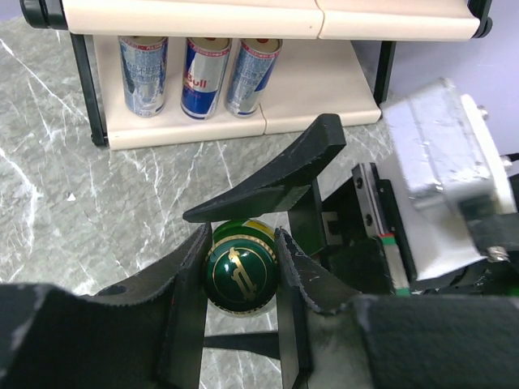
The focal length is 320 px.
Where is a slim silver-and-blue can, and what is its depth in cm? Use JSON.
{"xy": [258, 54], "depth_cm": 37.2}
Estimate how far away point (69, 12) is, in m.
0.237
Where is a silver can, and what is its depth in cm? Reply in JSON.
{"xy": [143, 53], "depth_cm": 33.7}
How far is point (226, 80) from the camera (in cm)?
46.2
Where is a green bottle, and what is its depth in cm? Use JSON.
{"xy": [240, 275], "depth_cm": 8.8}
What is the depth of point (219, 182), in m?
0.471
